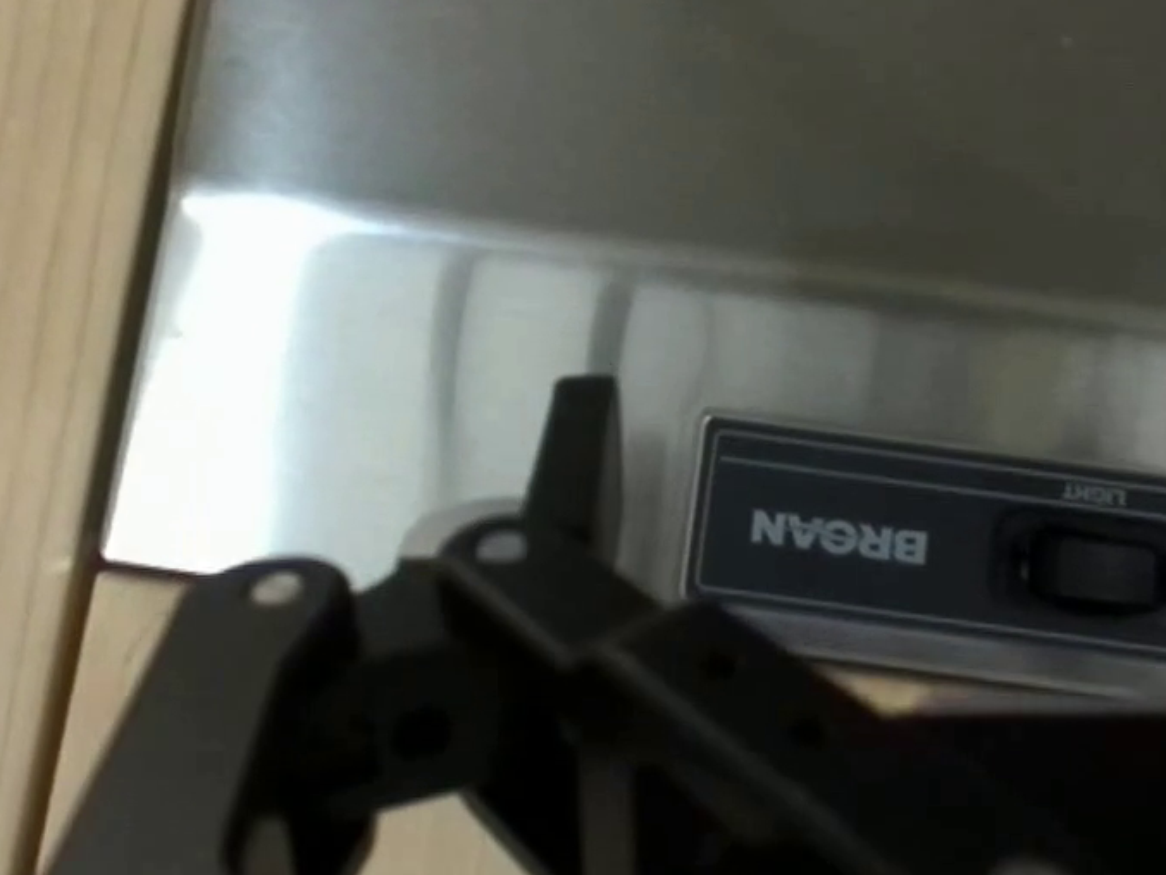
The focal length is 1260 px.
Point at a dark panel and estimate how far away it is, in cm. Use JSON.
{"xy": [963, 564], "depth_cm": 20.8}
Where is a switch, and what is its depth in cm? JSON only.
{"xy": [1094, 569], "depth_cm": 20.5}
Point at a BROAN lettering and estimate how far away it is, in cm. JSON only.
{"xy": [837, 538], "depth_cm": 20.9}
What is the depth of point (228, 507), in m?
0.208
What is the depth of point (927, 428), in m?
0.211
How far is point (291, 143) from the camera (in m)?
0.202
